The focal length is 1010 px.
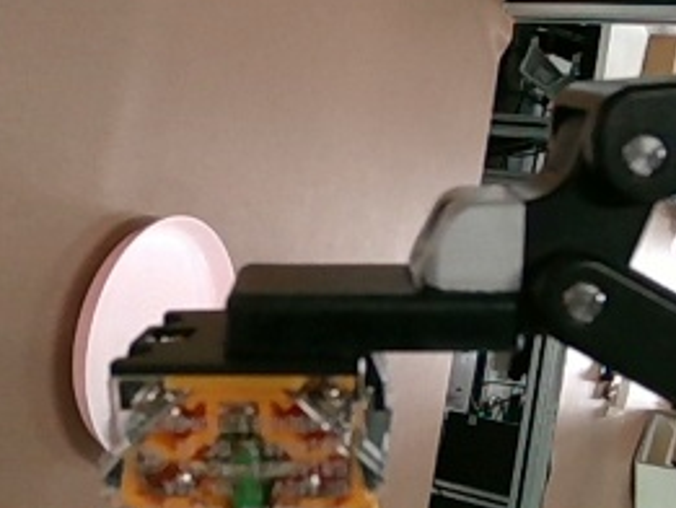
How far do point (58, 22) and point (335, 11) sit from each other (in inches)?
14.36

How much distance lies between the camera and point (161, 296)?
2.390 ft

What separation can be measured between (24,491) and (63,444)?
4.2 centimetres

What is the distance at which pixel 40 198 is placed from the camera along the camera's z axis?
2.018 ft

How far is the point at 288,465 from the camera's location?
13.1 centimetres

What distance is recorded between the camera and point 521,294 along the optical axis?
0.134m

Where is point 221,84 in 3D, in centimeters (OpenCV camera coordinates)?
(-9.0, -13.1, 77.2)

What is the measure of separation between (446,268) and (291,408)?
2.9 cm

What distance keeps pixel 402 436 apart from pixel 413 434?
37 millimetres

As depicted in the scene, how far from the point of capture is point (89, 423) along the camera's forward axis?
679mm

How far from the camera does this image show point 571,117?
0.147 metres

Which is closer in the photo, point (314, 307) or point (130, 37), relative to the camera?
point (314, 307)

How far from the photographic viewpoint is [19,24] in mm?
579

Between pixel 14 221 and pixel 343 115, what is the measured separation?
0.426m

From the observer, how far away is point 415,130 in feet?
3.679

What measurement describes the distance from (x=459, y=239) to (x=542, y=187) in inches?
0.53

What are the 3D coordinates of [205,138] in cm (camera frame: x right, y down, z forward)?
(-10.1, -8.8, 76.4)

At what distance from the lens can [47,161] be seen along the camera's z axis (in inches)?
24.22

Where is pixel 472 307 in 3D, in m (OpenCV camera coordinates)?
(0.018, 0.007, 0.136)
